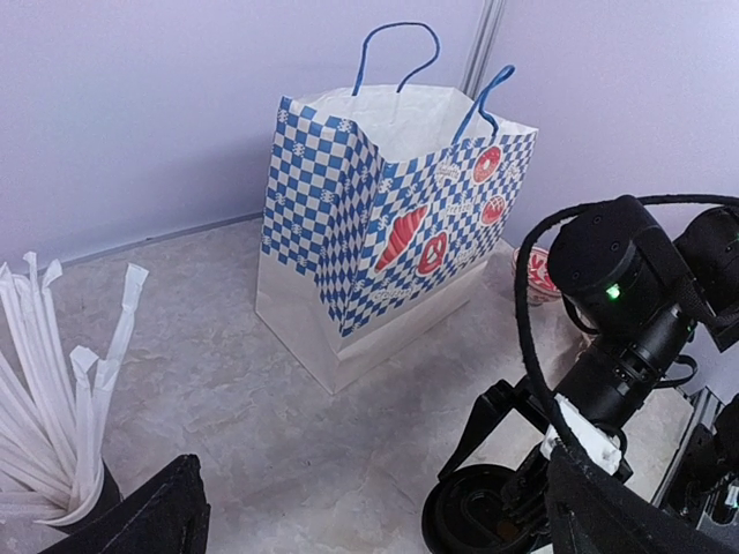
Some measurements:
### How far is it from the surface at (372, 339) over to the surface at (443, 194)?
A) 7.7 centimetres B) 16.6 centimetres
B

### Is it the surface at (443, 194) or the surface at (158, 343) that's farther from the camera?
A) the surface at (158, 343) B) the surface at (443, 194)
A

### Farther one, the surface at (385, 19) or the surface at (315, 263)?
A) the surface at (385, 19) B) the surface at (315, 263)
A

